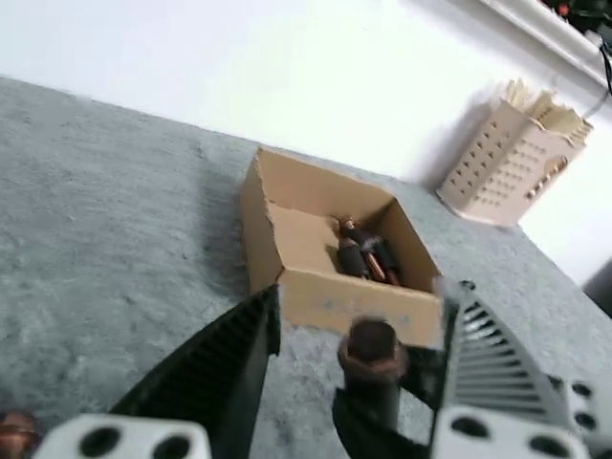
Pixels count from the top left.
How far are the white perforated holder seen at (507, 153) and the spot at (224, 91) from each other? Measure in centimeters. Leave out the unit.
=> 39.1
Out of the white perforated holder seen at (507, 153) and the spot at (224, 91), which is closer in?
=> spot at (224, 91)
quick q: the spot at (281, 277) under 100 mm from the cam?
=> Nope
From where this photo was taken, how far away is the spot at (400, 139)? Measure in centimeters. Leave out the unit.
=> 60.7
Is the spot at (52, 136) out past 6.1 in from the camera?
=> Yep
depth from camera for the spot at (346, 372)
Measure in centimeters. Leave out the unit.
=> 13.5
